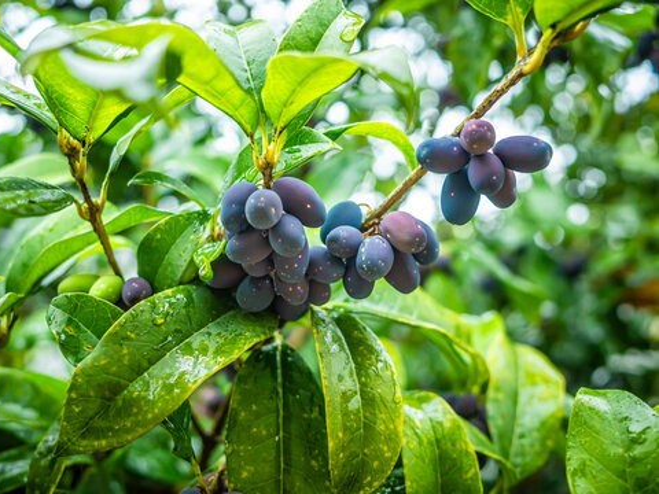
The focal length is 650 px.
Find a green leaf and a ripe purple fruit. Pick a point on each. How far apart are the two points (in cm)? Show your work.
Green leaf: at (154, 365), depth ≈ 19.5 cm
Ripe purple fruit: at (301, 201), depth ≈ 20.0 cm
Offset across the image ≈ 6.6 cm
Depth offset = 20.0 − 19.5 = 0.5 cm
Distance = √(offset across the image² + depth offset²) = √(6.6² + 0.5²) = 6.6 cm
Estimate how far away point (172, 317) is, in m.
0.204
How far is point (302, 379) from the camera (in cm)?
23.3
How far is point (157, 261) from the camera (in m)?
0.232
